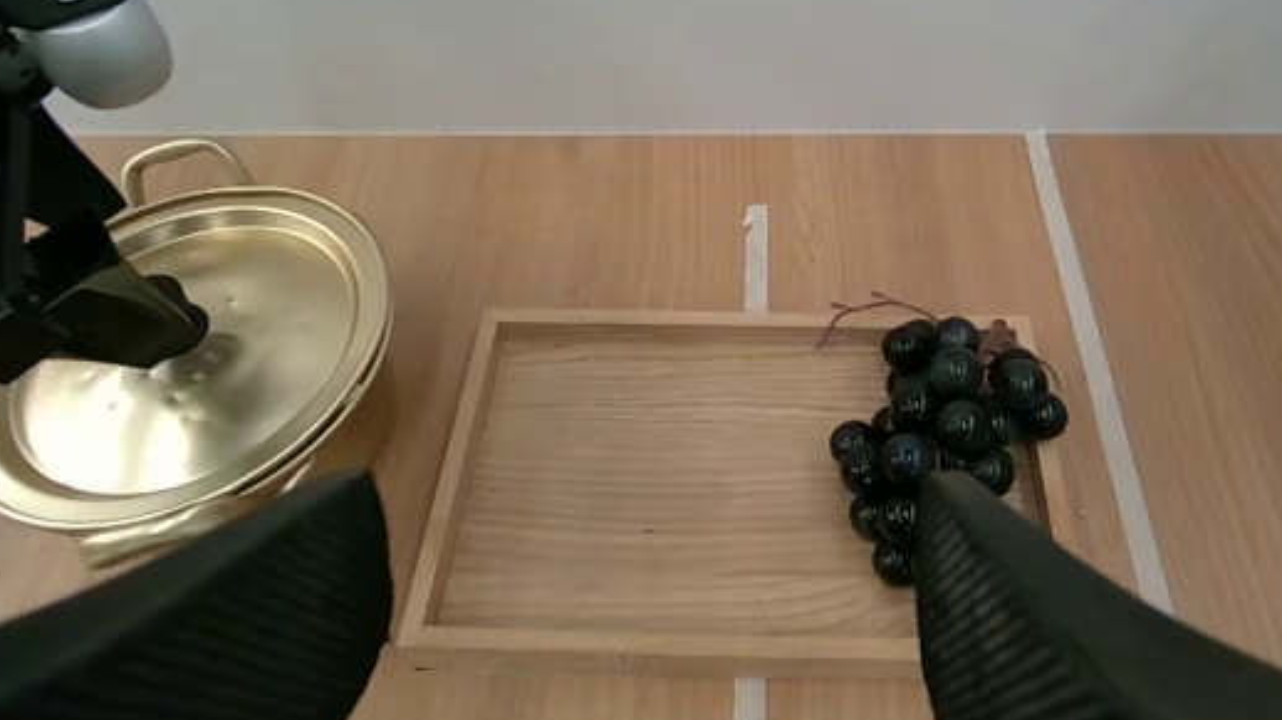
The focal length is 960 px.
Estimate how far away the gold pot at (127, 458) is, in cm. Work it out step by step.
Real span ≈ 16.8 cm
Edge pixels: (59, 528), (309, 193)
Span in pixels = √((309 − 59)² + (528 − 193)²) = 418 px
Depth = focal length × real span ÷ span in pixels = 960 × 16.8 ÷ 418 = 38.6 cm
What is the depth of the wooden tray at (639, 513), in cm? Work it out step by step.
Real span ≈ 16.1 cm
Edge pixels: (656, 671), (663, 312)
Span in pixels = √((663 − 656)² + (671 − 312)²) = 359 px
Depth = focal length × real span ÷ span in pixels = 960 × 16.1 ÷ 359 = 43.1 cm
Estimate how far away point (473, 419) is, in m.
0.425
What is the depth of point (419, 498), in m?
0.425
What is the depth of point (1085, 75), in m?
0.541
